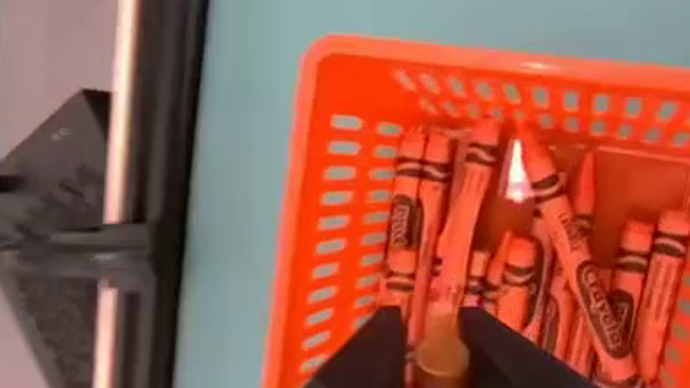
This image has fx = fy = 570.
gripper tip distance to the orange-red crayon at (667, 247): 7.2 cm
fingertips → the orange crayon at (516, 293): 5.5 cm
